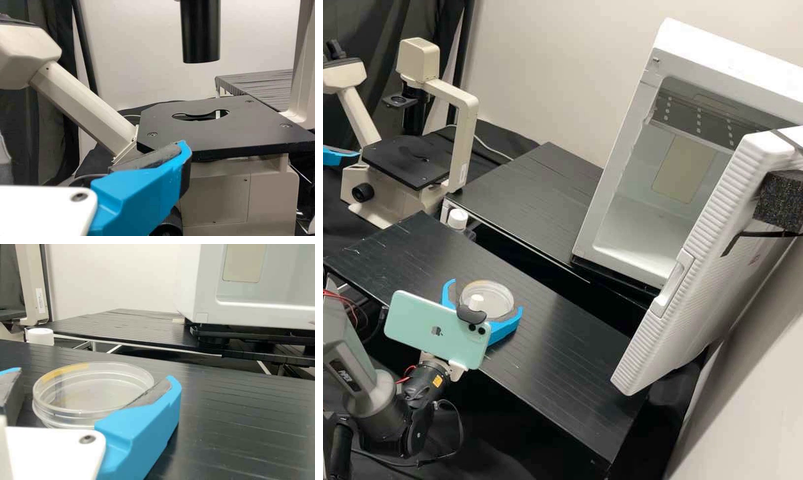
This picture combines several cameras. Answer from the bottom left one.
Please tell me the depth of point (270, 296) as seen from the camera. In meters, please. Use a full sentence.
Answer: The range from the camera to point (270, 296) is 0.340 m.
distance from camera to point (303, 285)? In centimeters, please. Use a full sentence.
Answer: The distance between the lens and point (303, 285) is 32.6 cm.
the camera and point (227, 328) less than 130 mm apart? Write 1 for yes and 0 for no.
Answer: 0
